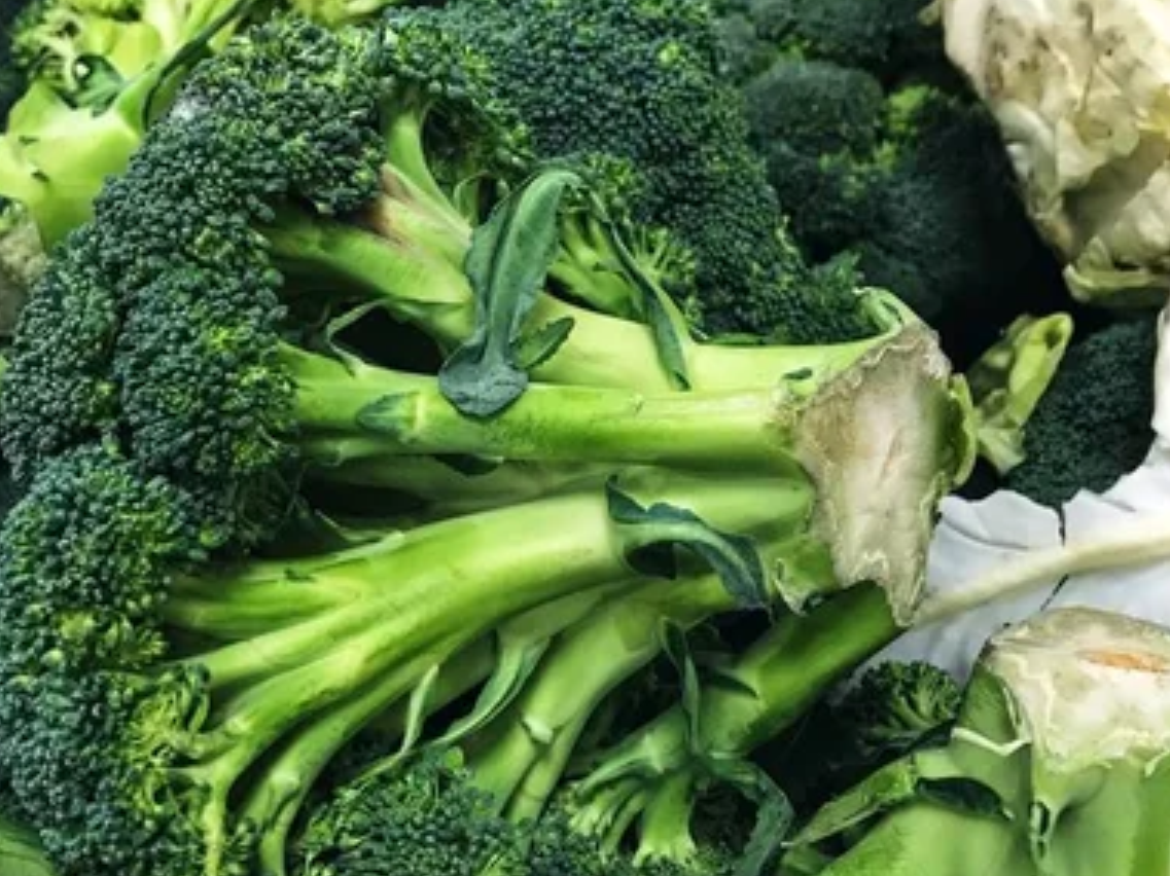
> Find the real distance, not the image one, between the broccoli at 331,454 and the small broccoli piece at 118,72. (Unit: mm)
135
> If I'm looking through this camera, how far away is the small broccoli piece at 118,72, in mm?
567
